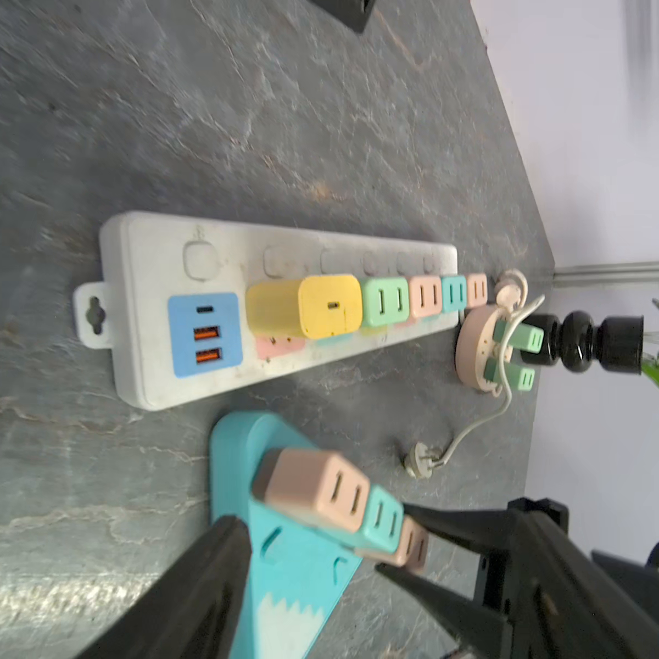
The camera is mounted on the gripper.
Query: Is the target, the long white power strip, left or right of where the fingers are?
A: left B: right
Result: A: left
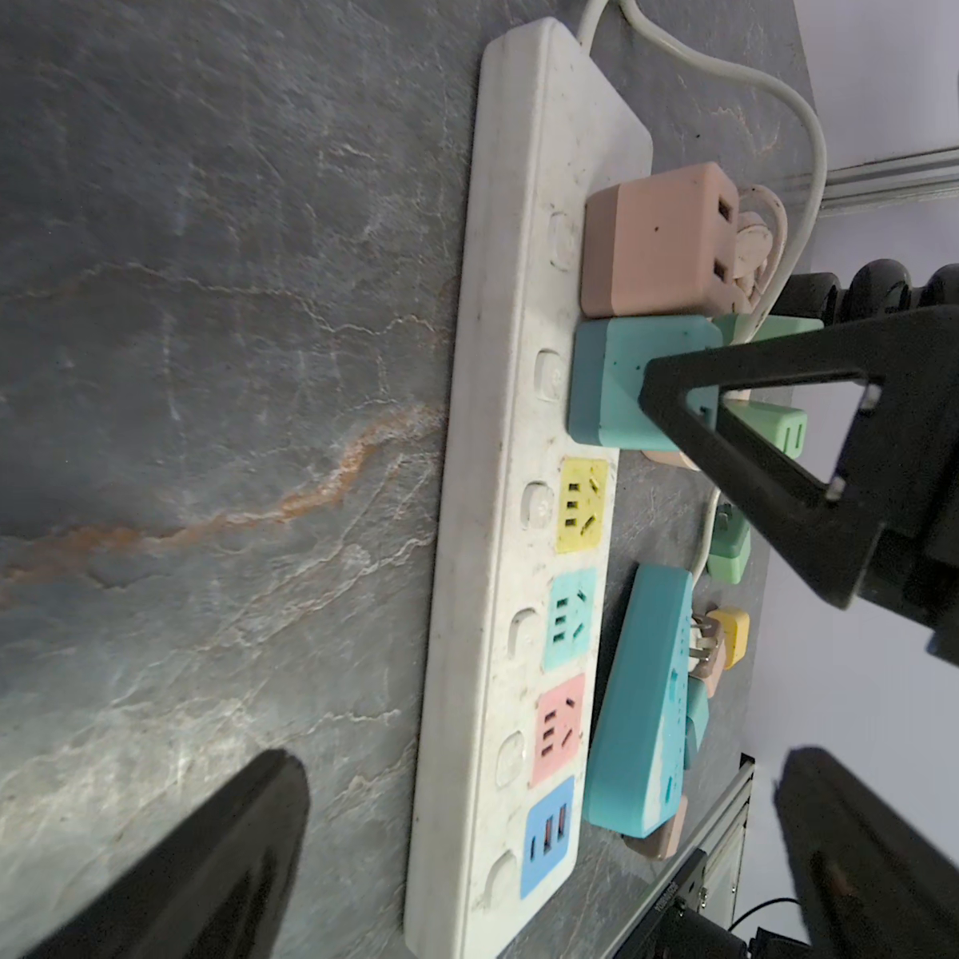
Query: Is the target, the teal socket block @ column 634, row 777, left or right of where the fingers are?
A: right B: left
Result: A: right
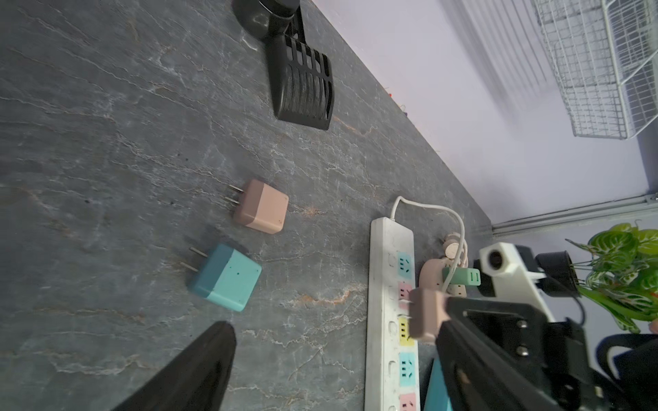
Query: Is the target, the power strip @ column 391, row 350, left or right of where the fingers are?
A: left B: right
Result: B: right
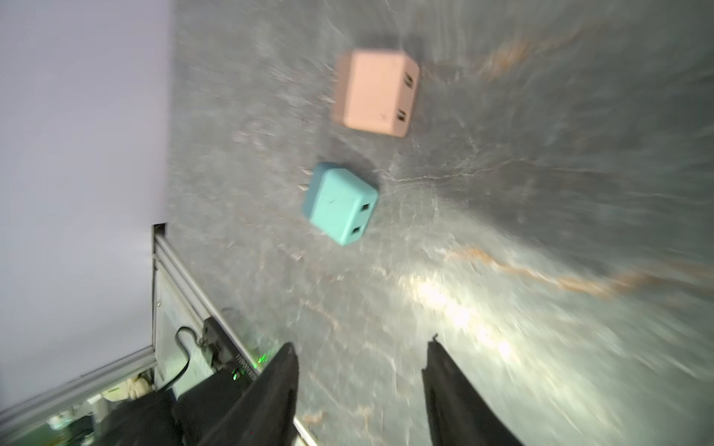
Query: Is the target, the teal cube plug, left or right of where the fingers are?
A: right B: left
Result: B: left
